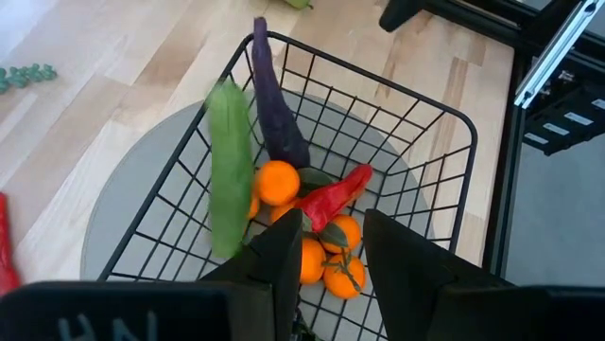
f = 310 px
**Question:** Give the depth of point column 176, row 61 relative to the camera.
**Answer:** Roughly 40.1 cm

**Question:** How long would a straight line from point column 108, row 224 to point column 136, row 314 be?
**Answer:** Roughly 34.7 cm

**Question:** I'm trying to figure out how much farther back point column 554, row 97 is than point column 16, row 133. Any idea?
**Answer:** Roughly 17.6 cm

**Question:** What's the z-distance of point column 108, row 224 from the camera?
**Answer:** Roughly 32.3 cm

**Question:** What's the distance between point column 332, row 51 and point column 16, row 133?
**Answer:** Roughly 40.1 cm

